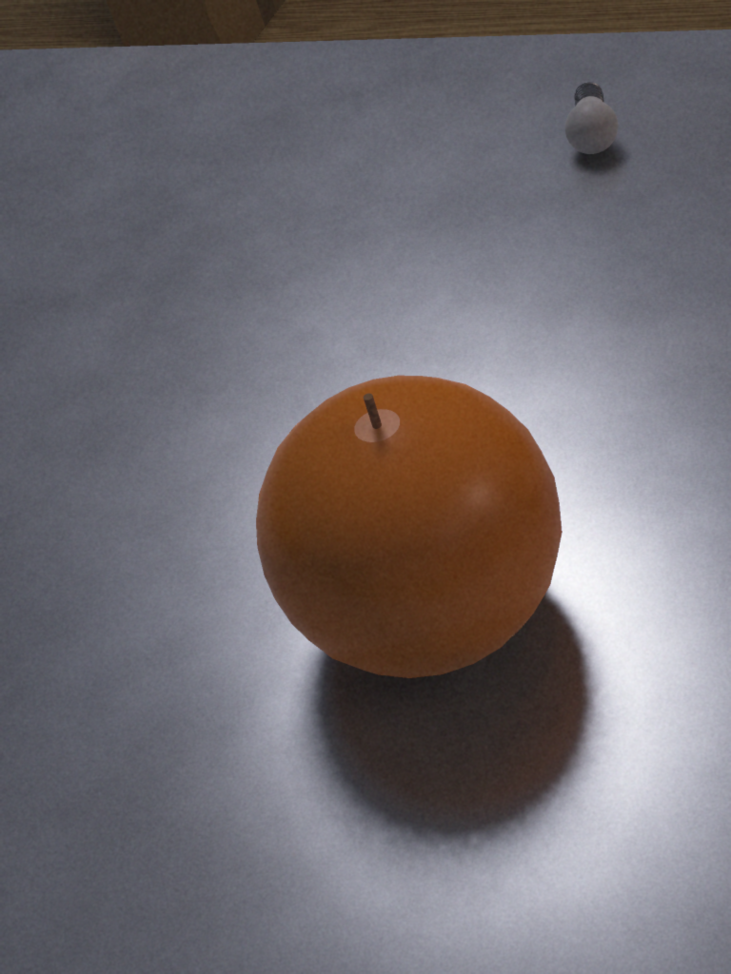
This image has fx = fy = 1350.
Q: How far is the bulb seen at (590, 121) from where the picture was taken?
A: 747 mm
B: 530 mm
C: 376 mm
D: 267 mm
A: B
Q: Depth-wise, the surface at (223, 610) or the surface at (293, 438): which comes first?
A: the surface at (293, 438)
B: the surface at (223, 610)
A: A
Q: How far is the bulb seen at (590, 121) located from the surface at (293, 438)?
A: 239 mm
B: 437 mm
A: A
Q: How far back from the lens is the surface at (275, 613)?
A: 415 mm
B: 252 mm
A: A
